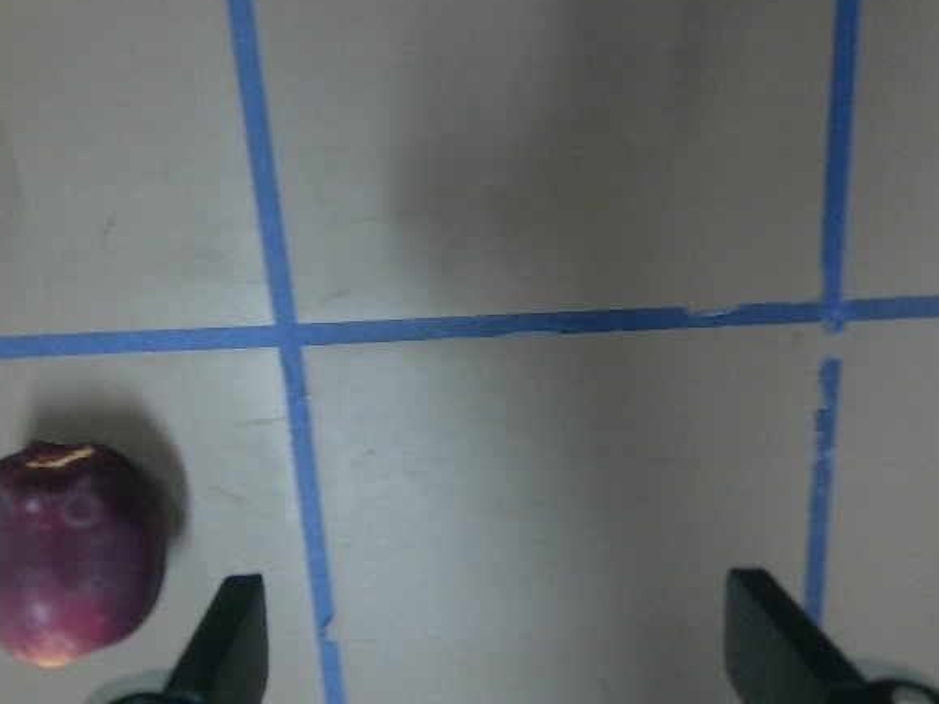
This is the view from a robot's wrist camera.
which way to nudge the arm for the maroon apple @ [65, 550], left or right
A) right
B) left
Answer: B
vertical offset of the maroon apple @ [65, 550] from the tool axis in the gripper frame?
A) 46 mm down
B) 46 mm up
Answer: A
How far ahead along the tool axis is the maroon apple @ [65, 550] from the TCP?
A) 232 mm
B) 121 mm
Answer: B
